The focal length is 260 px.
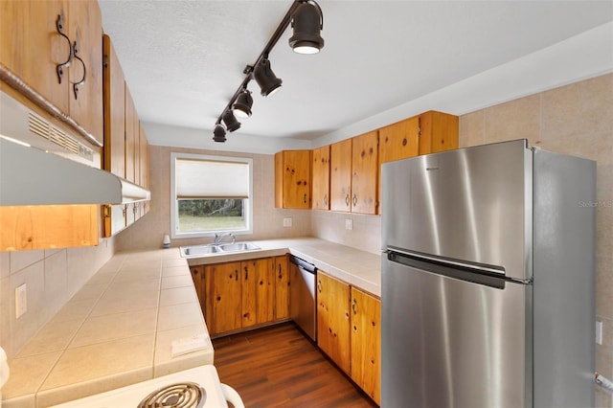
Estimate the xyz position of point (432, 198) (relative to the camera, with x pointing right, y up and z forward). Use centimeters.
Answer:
(61, 3, 126)

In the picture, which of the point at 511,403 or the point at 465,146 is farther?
the point at 465,146

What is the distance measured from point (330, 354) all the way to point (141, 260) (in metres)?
1.98

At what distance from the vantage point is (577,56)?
1339mm

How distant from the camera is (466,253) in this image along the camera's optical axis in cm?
112

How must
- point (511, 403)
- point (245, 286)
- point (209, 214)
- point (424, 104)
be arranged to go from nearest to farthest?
1. point (511, 403)
2. point (424, 104)
3. point (245, 286)
4. point (209, 214)

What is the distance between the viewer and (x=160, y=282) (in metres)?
1.83

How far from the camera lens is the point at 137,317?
4.18 feet

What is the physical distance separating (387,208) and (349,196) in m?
0.96

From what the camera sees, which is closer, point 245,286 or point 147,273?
point 147,273

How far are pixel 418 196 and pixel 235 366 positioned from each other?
215 cm

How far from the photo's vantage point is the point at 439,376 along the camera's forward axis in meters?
1.23

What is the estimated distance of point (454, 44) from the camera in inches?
55.7

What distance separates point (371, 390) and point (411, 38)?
226 cm

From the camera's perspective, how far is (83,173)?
0.36m

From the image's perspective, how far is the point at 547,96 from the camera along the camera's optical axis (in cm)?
145

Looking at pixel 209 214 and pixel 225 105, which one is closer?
pixel 225 105

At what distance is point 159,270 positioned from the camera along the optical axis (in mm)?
2125

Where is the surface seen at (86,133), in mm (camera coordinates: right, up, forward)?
(-642, 206, 755)

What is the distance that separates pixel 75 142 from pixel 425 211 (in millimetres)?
1354

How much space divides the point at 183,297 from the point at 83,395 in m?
0.72

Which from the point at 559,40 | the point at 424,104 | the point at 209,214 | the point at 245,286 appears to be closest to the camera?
the point at 559,40

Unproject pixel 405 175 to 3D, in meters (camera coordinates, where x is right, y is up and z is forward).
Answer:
(0.54, 0.16, 1.42)
